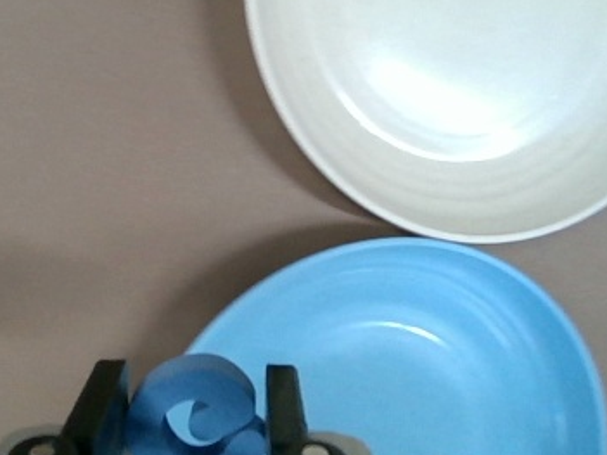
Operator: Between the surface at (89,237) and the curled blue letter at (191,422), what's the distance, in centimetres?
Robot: around 11.4 cm
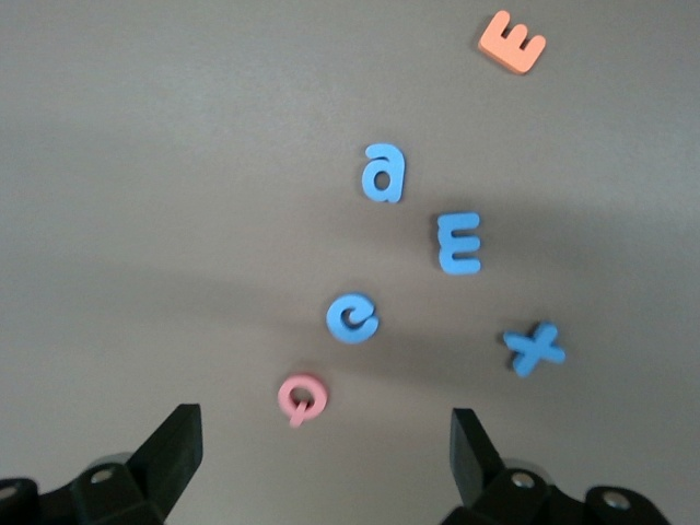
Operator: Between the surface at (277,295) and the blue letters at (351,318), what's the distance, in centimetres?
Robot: around 5.1 cm
